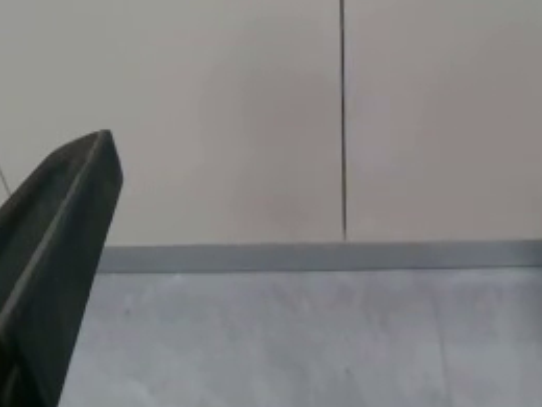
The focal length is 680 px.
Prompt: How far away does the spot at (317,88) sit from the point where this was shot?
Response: 74.0cm.

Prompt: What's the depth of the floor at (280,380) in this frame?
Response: 89.6cm.

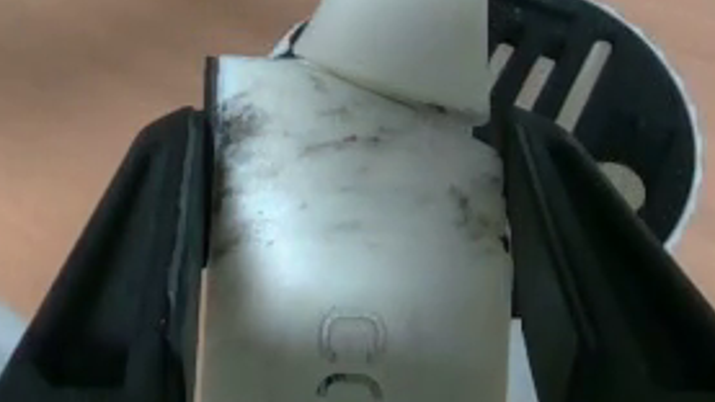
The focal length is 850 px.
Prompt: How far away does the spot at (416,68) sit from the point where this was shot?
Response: 12.6cm.

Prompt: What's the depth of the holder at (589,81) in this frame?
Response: 29.2cm.

